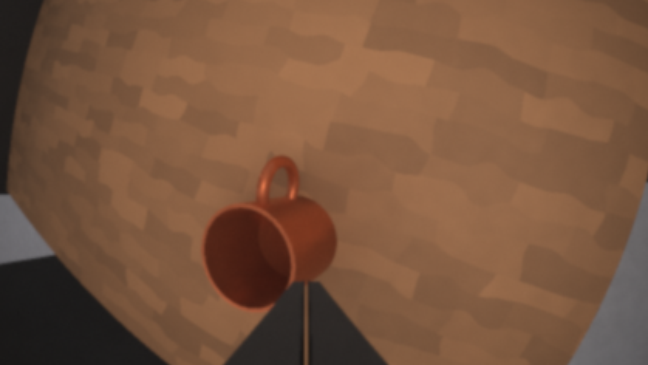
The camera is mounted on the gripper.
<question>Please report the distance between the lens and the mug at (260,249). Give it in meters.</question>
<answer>The estimated depth of the mug at (260,249) from the camera is 0.34 meters.</answer>
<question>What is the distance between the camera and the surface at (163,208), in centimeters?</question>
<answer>In this image, the depth of the surface at (163,208) is roughly 39 centimeters.</answer>
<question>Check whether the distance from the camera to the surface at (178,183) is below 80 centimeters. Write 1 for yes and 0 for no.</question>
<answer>1</answer>
